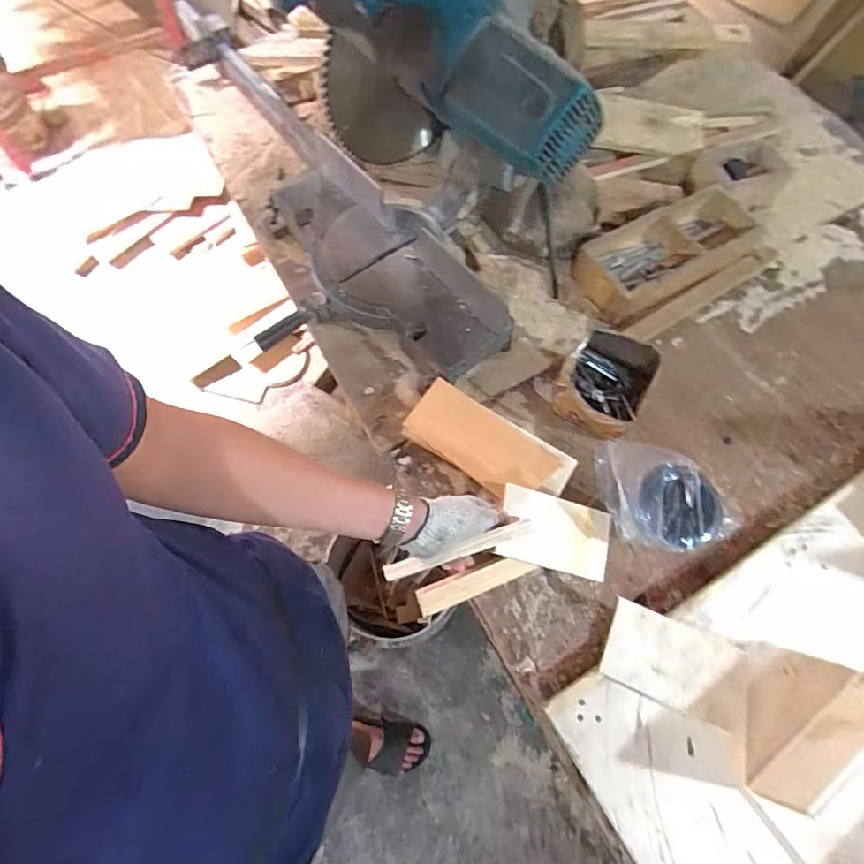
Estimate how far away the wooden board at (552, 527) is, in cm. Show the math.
Edges: (503, 507), (609, 537)
Actual span ≈ 14.4 cm
Apparent span = √((609 − 503)² + (537 − 507)²) = 110 px
Focal length ≈ 500 px
Depth = focal length × actual span ÷ apparent span = 500 × 14.4 ÷ 110 = 65.5 cm
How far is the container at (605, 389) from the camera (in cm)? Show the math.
Edges: (626, 336), (584, 428)
Actual span ≈ 14.7 cm
Apparent span = √((626 − 584)² + (428 − 336)²) = 101 px
Depth = focal length × actual span ÷ apparent span = 500 × 14.7 ÷ 101 = 72.8 cm
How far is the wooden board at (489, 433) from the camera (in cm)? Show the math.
Edges: (414, 405), (560, 494)
Actual span ≈ 23.7 cm
Apparent span = √((560 − 414)² + (494 − 405)²) = 171 px
Depth = focal length × actual span ÷ apparent span = 500 × 23.7 ÷ 171 = 69.3 cm
